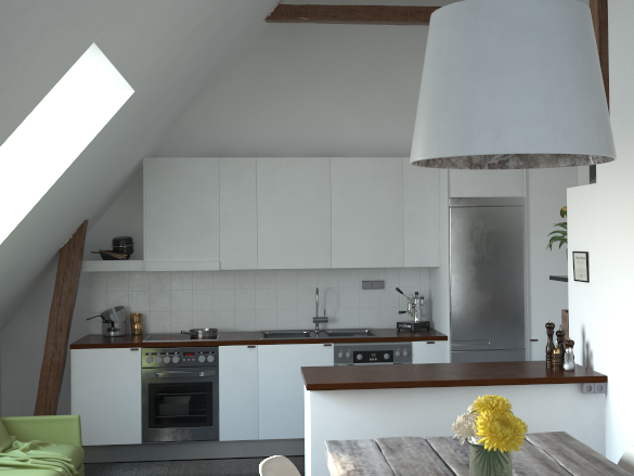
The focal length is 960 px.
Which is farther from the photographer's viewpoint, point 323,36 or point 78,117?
point 323,36

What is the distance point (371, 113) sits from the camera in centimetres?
833

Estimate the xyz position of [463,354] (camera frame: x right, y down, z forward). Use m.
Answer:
(1.16, 0.92, 7.58)

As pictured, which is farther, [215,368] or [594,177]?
[215,368]

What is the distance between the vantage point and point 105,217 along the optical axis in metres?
8.19

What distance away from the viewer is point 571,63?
2.98 metres

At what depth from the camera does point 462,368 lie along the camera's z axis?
5727 millimetres

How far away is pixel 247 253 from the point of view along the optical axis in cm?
780

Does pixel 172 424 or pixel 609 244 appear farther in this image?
pixel 172 424

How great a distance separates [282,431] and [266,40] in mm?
3288

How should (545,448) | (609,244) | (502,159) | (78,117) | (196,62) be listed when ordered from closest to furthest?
1. (502,159)
2. (545,448)
3. (609,244)
4. (78,117)
5. (196,62)

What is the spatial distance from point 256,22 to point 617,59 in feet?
11.1

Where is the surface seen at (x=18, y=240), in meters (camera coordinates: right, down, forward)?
(-1.84, 0.01, 6.06)

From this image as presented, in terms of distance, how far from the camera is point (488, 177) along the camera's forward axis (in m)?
7.62

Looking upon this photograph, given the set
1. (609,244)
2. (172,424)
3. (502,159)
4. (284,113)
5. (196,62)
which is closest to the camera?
(502,159)

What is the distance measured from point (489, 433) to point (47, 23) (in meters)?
2.20

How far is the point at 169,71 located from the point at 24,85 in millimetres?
2276

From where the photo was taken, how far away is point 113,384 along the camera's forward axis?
24.5ft

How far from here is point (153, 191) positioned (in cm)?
776

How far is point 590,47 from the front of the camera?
3.06m

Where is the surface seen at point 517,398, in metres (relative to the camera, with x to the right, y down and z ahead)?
(1.12, 0.89, 5.33)

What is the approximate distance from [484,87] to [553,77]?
213 mm

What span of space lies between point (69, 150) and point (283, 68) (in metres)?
2.95
